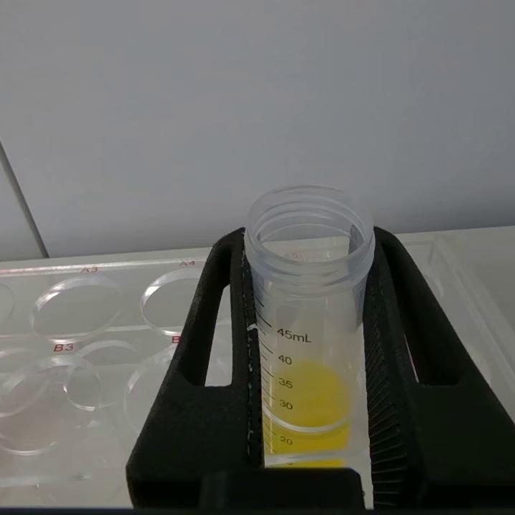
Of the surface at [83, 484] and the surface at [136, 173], the surface at [83, 484] is lower.
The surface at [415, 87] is 0.084 m above the tabletop.
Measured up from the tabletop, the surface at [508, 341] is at 0.000 m.
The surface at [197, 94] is 0.084 m above the tabletop.
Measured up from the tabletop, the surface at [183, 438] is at 0.110 m.
